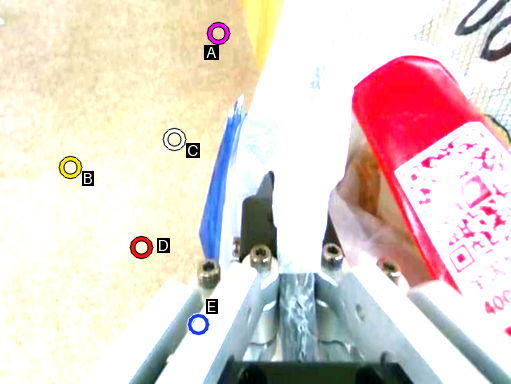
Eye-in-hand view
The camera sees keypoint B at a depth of 42.9 cm.
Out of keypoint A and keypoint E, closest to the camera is keypoint E.
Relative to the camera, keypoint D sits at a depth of 40.2 cm.
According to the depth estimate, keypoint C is 47.0 cm from the camera.
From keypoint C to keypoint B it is 17.1 cm.
